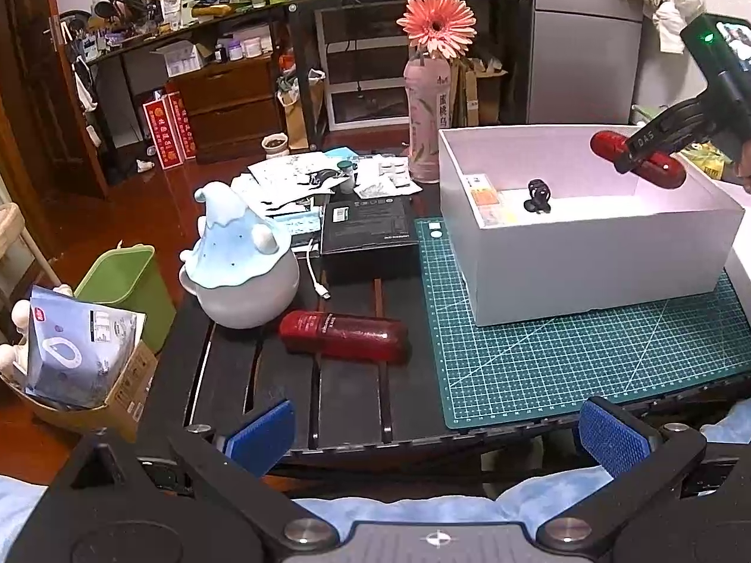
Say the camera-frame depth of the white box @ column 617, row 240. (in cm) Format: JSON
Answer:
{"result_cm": 36.3}
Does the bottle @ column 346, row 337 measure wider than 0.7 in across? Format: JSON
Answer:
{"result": true}
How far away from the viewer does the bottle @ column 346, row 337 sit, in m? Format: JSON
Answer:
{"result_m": 0.374}
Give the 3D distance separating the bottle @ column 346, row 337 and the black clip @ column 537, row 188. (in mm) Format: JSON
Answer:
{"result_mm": 281}
